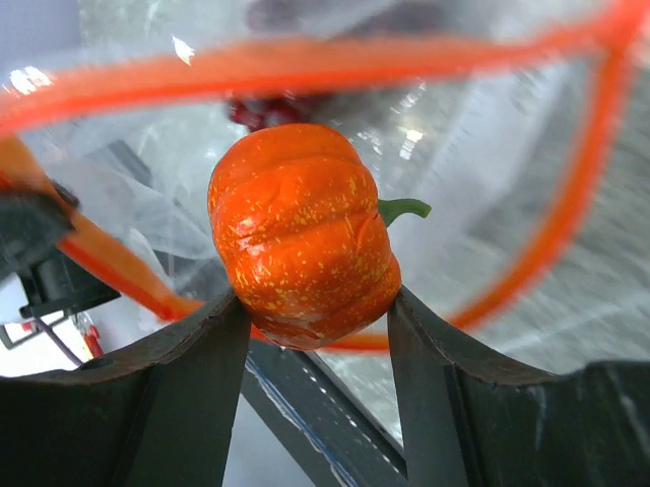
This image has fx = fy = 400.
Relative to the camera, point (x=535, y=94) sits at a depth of 19.0 centimeters.
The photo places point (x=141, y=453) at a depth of 6.7 centimeters.
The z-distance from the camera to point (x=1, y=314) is 36.3 centimeters.
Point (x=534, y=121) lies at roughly 19.3 centimeters from the camera.
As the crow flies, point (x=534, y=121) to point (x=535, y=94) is 1.2 centimeters.
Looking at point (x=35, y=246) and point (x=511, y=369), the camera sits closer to point (x=511, y=369).
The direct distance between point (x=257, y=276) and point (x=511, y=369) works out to 6.5 centimeters.
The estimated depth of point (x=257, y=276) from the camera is 10.7 centimeters.
